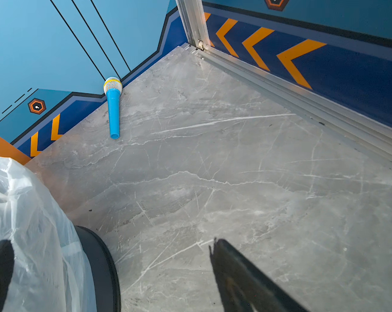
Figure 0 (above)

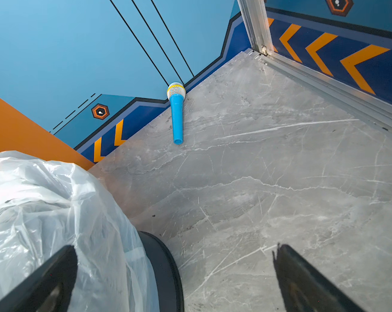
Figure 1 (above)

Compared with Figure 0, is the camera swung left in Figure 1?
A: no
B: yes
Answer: B
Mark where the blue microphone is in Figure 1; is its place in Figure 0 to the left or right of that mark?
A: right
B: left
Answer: B
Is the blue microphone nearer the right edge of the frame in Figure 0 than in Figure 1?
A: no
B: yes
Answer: A
